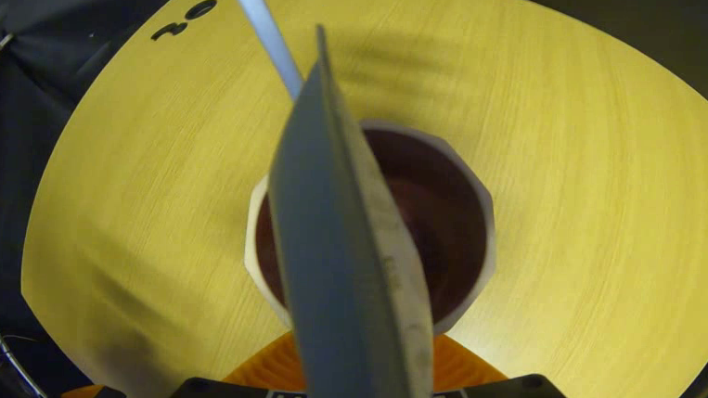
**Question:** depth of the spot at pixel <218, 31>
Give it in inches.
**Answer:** 11.8 inches

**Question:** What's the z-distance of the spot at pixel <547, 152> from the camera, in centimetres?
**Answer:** 21.4 centimetres

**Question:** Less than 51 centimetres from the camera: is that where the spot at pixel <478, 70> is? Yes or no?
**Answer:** Yes

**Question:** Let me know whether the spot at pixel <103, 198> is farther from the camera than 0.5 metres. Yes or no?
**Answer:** No

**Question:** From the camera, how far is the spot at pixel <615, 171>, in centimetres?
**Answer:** 19.9 centimetres

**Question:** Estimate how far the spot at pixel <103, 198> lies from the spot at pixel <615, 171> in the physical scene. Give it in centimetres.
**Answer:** 54.2 centimetres

